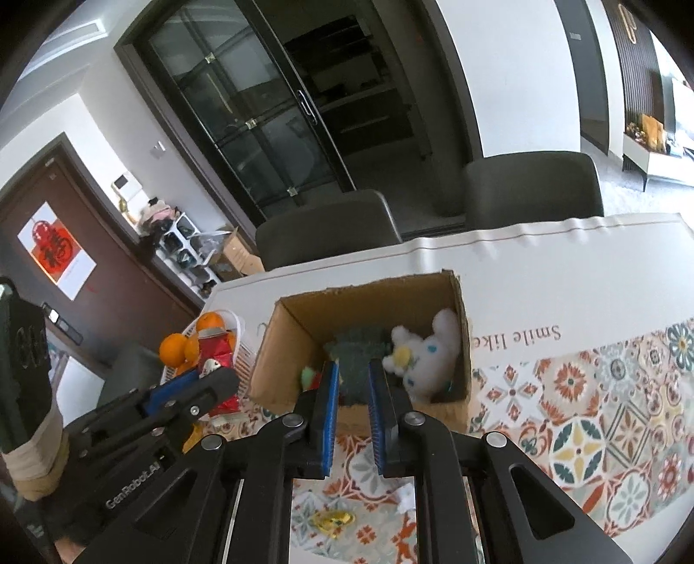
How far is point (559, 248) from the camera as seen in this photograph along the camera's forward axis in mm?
387

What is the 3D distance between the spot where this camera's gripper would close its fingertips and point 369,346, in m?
0.22

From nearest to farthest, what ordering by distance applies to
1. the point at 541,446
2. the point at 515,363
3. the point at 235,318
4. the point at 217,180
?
the point at 541,446, the point at 515,363, the point at 235,318, the point at 217,180

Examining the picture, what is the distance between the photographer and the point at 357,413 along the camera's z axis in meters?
0.22

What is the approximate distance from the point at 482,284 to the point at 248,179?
1.55m

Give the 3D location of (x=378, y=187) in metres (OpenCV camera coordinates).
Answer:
(0.242, -0.999, 2.242)

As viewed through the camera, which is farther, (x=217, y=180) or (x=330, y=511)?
(x=217, y=180)

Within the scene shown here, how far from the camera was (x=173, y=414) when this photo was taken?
0.10m

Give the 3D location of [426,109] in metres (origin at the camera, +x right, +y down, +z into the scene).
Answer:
(0.399, -1.001, 1.120)

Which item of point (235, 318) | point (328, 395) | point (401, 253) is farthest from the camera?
point (401, 253)

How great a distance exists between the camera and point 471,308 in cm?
40.3

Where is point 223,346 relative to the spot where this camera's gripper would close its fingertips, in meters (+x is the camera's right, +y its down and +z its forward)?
(-0.081, -0.007, 0.023)

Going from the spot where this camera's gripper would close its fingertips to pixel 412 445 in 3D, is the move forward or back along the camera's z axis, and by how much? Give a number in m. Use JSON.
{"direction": "back", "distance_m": 0.060}

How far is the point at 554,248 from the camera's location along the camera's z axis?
0.39 meters

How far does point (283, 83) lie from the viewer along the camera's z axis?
3.215ft

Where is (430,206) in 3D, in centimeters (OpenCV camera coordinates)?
(57.6, -66.4, 179.0)

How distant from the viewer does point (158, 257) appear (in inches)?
62.80

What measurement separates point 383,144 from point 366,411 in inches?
126.36

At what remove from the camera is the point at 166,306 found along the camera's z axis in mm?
1774

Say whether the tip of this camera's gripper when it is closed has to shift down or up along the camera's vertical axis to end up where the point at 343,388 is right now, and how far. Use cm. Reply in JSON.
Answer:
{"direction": "down", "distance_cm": 7.9}

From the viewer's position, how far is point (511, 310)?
14.43 inches

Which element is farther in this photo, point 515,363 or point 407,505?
point 515,363

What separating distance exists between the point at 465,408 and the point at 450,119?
147.2 centimetres

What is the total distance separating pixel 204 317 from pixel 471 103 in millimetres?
1293

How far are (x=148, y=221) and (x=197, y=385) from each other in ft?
6.24

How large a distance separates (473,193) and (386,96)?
2.63m
